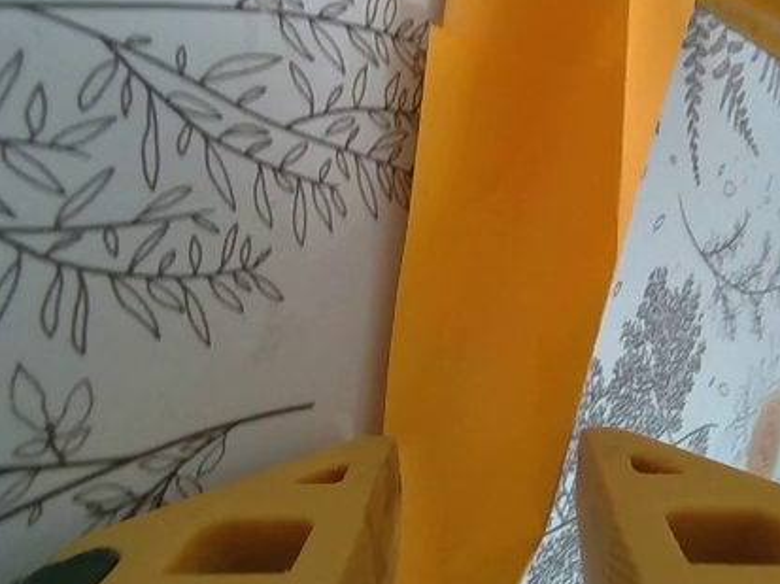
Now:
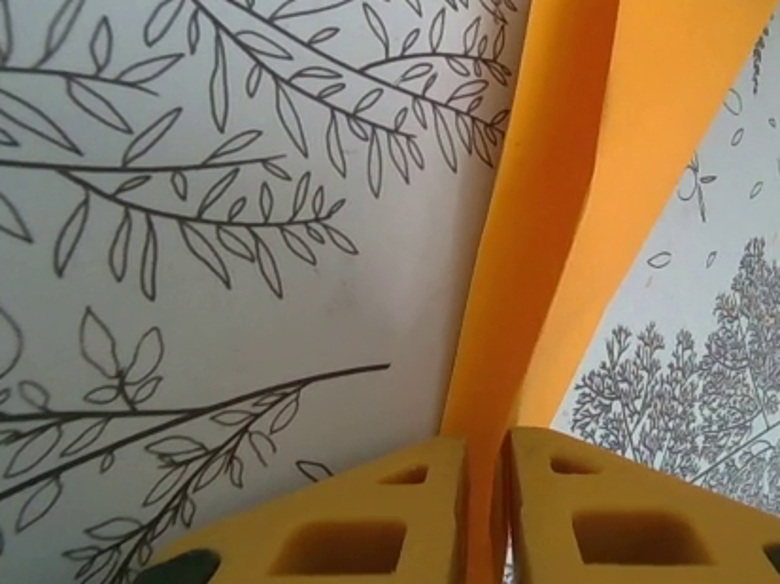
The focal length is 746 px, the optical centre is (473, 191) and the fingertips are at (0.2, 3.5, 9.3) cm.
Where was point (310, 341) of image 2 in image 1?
[237, 385]
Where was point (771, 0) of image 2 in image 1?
[667, 54]
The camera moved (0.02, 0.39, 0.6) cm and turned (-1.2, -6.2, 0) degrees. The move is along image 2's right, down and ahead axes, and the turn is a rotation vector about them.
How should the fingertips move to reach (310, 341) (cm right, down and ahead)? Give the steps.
Match in image 1: (237, 385)
Lens distortion: small
Without the rotation = (237, 385) rotated by (1.2, 6.2, 0) degrees = (324, 363)
Disparity in y = 363 - 341 = 22 px
Pixels from centre = 363 - 191 = 172 px
Depth = (focal length · move down - pixels from centre · move ahead) / disparity = (746 · 0.39 - 172 · 0.6) / 22 = (290.94 - 103.2) / 22 = 187.74 / 22 = 8.5 cm
Right of the camera = (x - centre x) · depth / focal length = (310 - 473) · 8.5 / 746 = -1.9 cm
Down from the camera = (y - centre y) · depth / focal length = (341 - 191) · 8.5 / 746 = 1.7 cm
Offset = (right, down, depth) - fingertips = (-1.9, 1.7, 8.5) - (0.2, 3.5, 9.3) = (-2.1, -1.8, -0.8) cm
Would the fingertips close on that exact spot? no
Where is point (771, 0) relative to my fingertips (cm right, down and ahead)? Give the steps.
Match in image 1: (667, 54)
Lens distortion: small
Without the rotation = (667, 54) rotated by (1.2, 6.2, 0) degrees = (757, 33)
Disparity in y = 33 - 0 = 33 px
Pixels from centre = 33 - 191 = -158 px
Depth = (focal length · move down - pixels from centre · move ahead) / disparity = (746 · 0.39 - (-158) · 0.6) / 33 = (290.94 - (-94.8)) / 33 = 385.74 / 33 = 11.7 cm
Right of the camera = (x - centre x) · depth / focal length = (771 - 473) · 11.7 / 746 = 4.7 cm
Down from the camera = (y - centre y) · depth / focal length = (0 - 191) · 11.7 / 746 = -3.0 cm
Offset = (right, down, depth) - fingertips = (4.7, -3.0, 11.7) - (0.2, 3.5, 9.3) = (4.5, -6.5, 2.4) cm
Would the fingertips close on that exact spot? no
